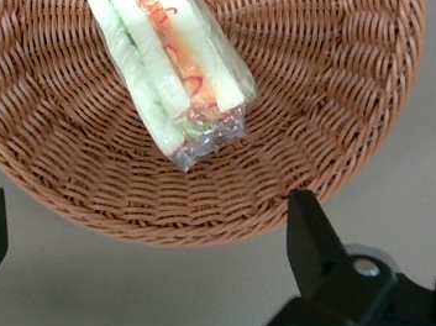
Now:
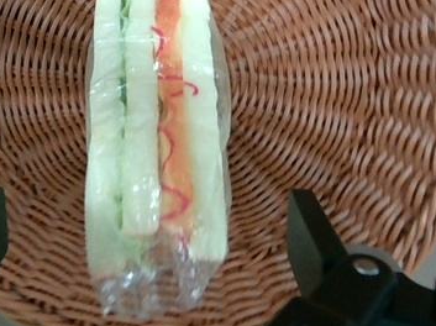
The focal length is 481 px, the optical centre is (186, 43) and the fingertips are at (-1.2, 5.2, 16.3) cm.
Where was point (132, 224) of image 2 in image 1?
[172, 110]
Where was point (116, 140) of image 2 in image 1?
[138, 68]
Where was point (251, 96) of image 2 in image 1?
[242, 20]
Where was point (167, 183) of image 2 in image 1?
[184, 76]
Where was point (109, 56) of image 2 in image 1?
[110, 22]
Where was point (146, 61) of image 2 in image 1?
[134, 11]
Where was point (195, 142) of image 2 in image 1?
[189, 40]
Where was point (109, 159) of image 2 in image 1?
[140, 82]
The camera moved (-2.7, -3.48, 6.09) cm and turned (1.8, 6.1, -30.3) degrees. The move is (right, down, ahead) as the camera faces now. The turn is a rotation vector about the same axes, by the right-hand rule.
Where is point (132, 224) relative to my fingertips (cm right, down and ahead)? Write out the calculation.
Same point in image 1: (172, 110)
Lens distortion: small
Without the rotation = (172, 110) rotated by (-1.8, -6.1, 30.3) degrees = (86, 96)
Disparity in y = 96 - 224 = -128 px
Pixels from centre = 96 - 43 = 53 px
Depth = (focal length · move down - pixels from centre · move ahead) / disparity = (481 · (-3.48) - 53 · 6.09) / (-128) = (-1673.88 - 322.77) / (-128) = -1996.65 / (-128) = 15.6 cm
Right of the camera = (x - centre x) · depth / focal length = (132 - 186) · 15.6 / 481 = -1.8 cm
Down from the camera = (y - centre y) · depth / focal length = (224 - 43) · 15.6 / 481 = 5.9 cm
From the fingertips = (right, down, depth) - fingertips = (-1.8, 5.9, 15.6) - (-1.2, 5.2, 16.3) = (-0.6, 0.7, -0.7) cm
If I closed now, would that point be between the fingertips? yes
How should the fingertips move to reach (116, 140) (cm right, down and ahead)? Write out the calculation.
Same point in image 1: (138, 68)
Lens distortion: small
Without the rotation = (138, 68) rotated by (-1.8, -6.1, 30.3) degrees = (78, 41)
Disparity in y = 41 - 140 = -99 px
Pixels from centre = 41 - 43 = -2 px
Depth = (focal length · move down - pixels from centre · move ahead) / disparity = (481 · (-3.48) - (-2) · 6.09) / (-99) = (-1673.88 - (-12.18)) / (-99) = -1661.7 / (-99) = 16.8 cm
Right of the camera = (x - centre x) · depth / focal length = (116 - 186) · 16.8 / 481 = -2.4 cm
Down from the camera = (y - centre y) · depth / focal length = (140 - 43) · 16.8 / 481 = 3.4 cm
From the fingertips = (right, down, depth) - fingertips = (-2.4, 3.4, 16.8) - (-1.2, 5.2, 16.3) = (-1.2, -1.8, 0.5) cm
If I closed now, would that point be between the fingertips? maybe
